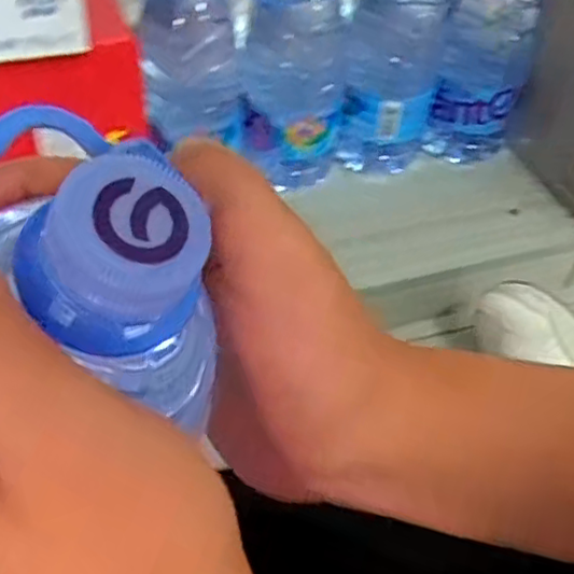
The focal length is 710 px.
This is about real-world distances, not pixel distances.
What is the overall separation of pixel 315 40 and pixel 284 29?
55mm

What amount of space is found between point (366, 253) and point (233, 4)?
255mm

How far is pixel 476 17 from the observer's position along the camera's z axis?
0.69 meters

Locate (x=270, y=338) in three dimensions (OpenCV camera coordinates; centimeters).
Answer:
(-0.4, 1.3, 17.9)

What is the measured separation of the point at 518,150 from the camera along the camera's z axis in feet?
2.58

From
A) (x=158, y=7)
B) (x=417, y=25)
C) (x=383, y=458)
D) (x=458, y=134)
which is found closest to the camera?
(x=383, y=458)

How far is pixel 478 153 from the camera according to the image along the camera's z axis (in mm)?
772

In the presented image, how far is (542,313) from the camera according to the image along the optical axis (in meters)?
0.61

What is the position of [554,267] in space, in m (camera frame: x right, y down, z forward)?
(0.279, -0.020, 0.748)

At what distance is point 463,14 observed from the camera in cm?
69.0

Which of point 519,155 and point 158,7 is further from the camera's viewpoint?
point 519,155

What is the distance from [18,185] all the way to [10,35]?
351mm

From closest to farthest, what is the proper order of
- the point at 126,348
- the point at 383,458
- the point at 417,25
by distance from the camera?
the point at 126,348
the point at 383,458
the point at 417,25

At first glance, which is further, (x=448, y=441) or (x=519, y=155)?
(x=519, y=155)

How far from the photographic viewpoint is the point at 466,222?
2.353 ft

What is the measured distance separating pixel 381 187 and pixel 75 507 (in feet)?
2.09

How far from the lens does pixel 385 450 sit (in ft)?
0.63

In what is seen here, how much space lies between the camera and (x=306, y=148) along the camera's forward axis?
68.9 centimetres

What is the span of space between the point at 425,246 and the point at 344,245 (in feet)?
0.27

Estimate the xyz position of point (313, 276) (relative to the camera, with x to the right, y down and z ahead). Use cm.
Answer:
(0.7, -0.3, 18.1)

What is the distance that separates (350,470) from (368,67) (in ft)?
1.94

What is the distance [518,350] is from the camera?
0.60m

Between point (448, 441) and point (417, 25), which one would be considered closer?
point (448, 441)
